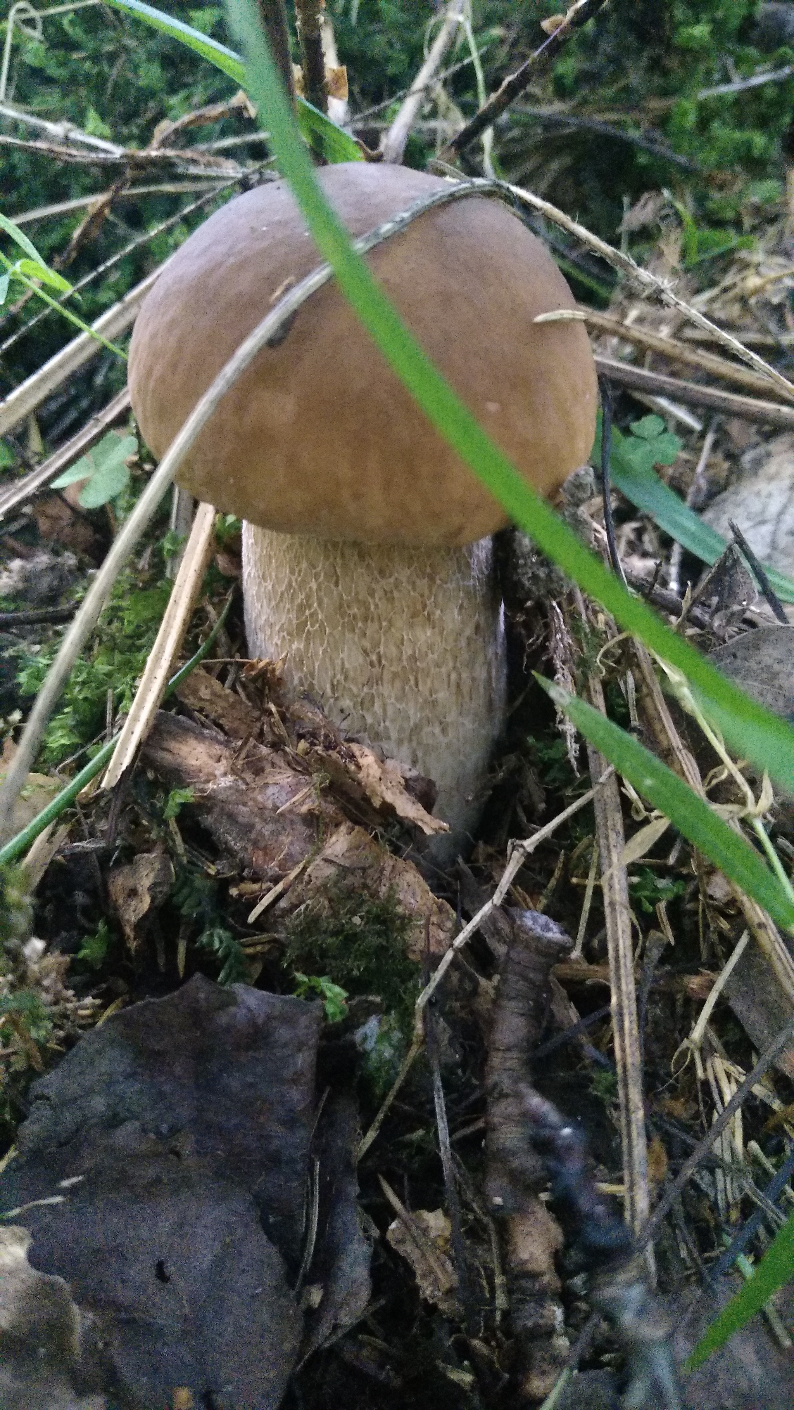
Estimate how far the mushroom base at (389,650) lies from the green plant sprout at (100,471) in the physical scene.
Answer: Roughly 7.3 centimeters.
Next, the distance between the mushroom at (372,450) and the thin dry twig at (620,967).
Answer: The distance is about 8.0 centimeters.
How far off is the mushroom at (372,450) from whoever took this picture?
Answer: It's about 13.0 centimeters away.
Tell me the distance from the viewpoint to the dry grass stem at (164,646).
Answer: I'd say 17.4 centimeters.
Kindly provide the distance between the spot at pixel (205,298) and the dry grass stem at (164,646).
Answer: 5.9 centimeters
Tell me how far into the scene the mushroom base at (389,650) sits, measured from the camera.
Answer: Depth: 17.1 centimeters.
